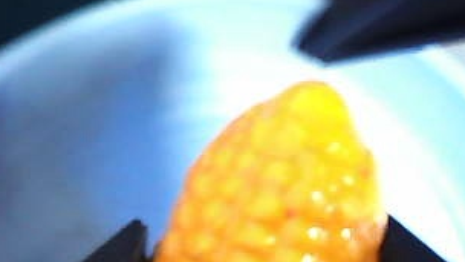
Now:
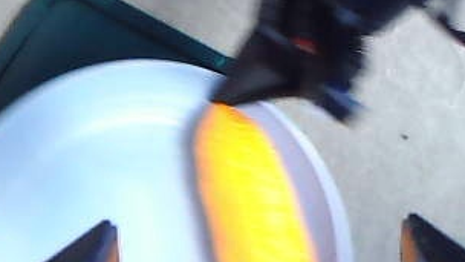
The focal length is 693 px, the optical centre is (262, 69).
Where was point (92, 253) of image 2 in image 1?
on the gripper
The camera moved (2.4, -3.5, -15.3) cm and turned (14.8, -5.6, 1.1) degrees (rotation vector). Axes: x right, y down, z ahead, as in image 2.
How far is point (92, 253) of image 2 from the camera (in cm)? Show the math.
In image 1: it moves with the camera, so can't triangulate
Depth ~ 10.7 cm
